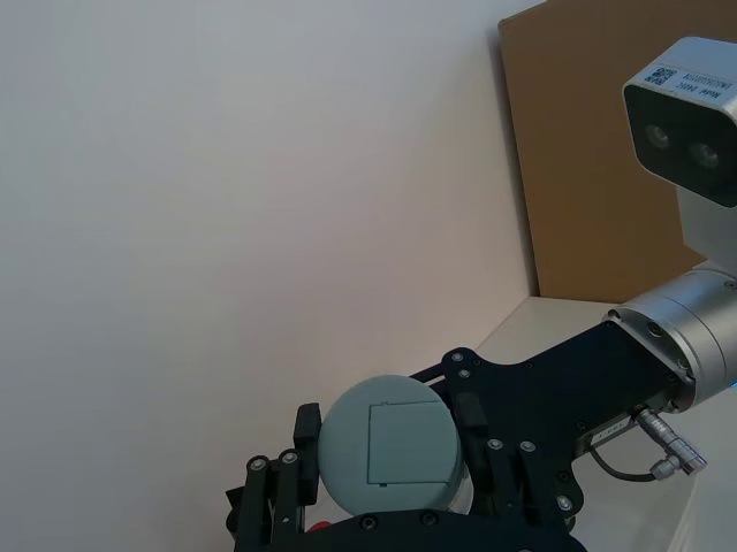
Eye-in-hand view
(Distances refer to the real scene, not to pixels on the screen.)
Point (242,297) and point (616,257) sit about 24.8 inches from each other.
Point (587,193) lies at roughly 30.1 inches from the camera.
The z-distance from the camera to point (244,97) is 18.3 inches.
